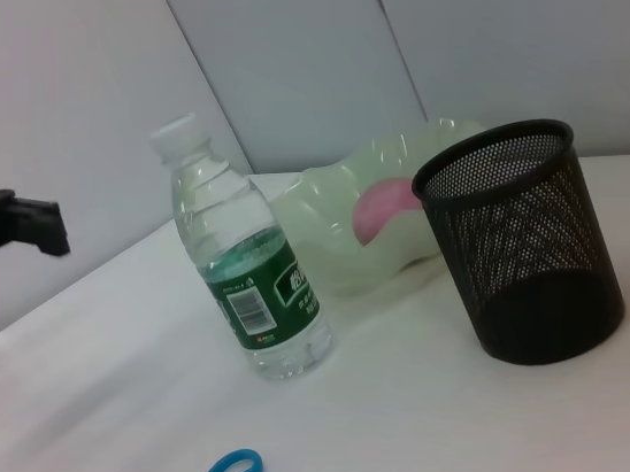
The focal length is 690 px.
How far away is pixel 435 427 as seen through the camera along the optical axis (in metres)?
0.35

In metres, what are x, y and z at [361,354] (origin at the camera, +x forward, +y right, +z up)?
(0.445, 0.030, -0.076)

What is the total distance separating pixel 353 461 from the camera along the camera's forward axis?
1.175 ft

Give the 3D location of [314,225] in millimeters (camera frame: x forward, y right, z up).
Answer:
(628, -1, 9)

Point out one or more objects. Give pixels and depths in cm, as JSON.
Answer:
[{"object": "bottle", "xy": [247, 270], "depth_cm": 42.1}]

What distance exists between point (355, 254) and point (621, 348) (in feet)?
0.63

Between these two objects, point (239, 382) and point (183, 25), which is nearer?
point (239, 382)

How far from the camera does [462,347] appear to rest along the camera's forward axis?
40.5cm

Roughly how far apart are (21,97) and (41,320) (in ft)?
0.89

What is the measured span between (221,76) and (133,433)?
22.80 inches

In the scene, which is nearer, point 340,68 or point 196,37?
point 340,68

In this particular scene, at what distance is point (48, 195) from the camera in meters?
0.88

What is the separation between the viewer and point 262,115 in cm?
92.1

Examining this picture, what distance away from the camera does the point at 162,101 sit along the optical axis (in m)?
0.94

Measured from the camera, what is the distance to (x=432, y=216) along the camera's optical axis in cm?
35.1

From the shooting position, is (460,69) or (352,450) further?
(460,69)

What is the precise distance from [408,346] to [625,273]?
13.2 centimetres

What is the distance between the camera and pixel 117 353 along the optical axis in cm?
61.9
